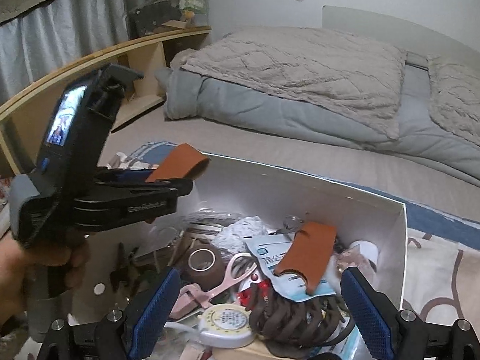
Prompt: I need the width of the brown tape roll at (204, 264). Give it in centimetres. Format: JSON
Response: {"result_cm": 3.9}

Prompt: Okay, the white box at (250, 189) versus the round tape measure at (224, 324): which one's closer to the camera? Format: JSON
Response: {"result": "round tape measure"}

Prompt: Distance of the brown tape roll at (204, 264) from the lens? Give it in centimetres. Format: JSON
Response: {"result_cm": 21.9}

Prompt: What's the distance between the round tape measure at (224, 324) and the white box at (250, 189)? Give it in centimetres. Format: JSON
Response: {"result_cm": 17.7}

